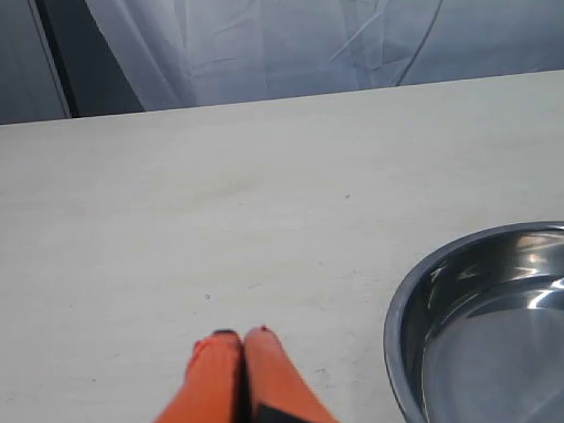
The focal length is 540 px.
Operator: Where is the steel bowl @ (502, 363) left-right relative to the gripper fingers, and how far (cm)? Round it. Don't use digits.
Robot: Sixteen centimetres right.
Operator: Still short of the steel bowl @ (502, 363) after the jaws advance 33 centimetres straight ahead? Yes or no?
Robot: No.
